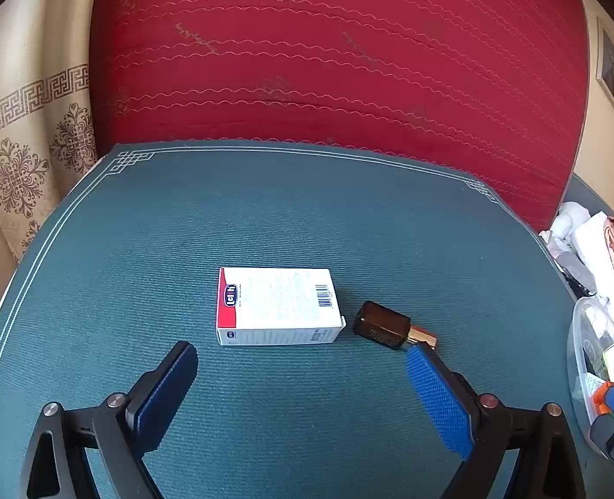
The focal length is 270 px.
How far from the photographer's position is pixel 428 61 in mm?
430

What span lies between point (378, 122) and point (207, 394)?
551mm

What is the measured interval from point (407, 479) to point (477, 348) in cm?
12.4

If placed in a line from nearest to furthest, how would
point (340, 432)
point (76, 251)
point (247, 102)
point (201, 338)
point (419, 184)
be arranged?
point (340, 432)
point (201, 338)
point (76, 251)
point (419, 184)
point (247, 102)

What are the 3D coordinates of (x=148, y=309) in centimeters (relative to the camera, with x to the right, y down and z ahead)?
(-11.1, 4.1, 16.1)

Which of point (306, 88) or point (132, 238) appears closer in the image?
point (132, 238)

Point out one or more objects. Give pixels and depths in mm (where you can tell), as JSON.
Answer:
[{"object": "teal mat", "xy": [287, 222], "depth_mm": 259}, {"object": "patterned curtain", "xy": [31, 152]}, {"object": "red quilted cushion", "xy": [339, 65], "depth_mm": 423}]

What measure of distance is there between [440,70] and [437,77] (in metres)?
0.022

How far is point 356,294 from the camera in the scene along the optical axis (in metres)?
0.204

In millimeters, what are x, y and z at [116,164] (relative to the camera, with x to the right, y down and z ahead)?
(-291, -138, 321)

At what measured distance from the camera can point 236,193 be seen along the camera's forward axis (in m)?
0.286

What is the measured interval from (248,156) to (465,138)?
53.7 centimetres

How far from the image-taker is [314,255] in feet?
0.755

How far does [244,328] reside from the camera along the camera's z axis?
0.140 metres

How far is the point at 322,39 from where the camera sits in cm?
38.7

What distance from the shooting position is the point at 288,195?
0.298 metres

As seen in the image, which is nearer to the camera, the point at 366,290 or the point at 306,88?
the point at 366,290

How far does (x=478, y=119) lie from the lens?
1.705ft
